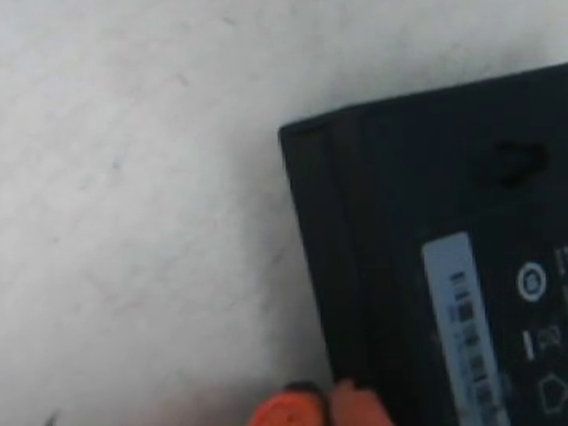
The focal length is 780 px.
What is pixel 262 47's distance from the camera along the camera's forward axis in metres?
0.130

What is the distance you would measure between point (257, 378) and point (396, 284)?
3.0 cm

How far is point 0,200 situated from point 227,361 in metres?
0.041

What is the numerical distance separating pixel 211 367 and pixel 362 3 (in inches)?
2.72

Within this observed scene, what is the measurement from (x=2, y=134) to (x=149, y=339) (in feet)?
0.117

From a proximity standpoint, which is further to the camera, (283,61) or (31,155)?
(283,61)

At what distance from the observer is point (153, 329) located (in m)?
0.119

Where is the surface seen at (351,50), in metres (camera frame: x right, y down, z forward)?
(0.012, -0.029, 0.139)

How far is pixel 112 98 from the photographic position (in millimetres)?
118

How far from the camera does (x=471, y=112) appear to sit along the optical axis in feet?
0.395

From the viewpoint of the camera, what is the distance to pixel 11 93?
0.111m

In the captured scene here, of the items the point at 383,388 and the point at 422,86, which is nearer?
the point at 383,388

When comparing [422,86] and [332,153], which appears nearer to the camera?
[332,153]

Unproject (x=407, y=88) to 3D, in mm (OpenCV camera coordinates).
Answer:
(23, -23, 145)

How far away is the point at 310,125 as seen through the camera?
121 mm

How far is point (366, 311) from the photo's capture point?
4.66 inches

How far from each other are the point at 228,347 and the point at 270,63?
0.154 feet

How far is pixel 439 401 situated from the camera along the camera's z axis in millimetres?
114

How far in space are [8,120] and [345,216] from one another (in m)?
0.049

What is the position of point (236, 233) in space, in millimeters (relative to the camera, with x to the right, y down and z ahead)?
(-8, 3, 126)

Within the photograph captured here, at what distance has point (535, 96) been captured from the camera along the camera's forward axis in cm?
12.7
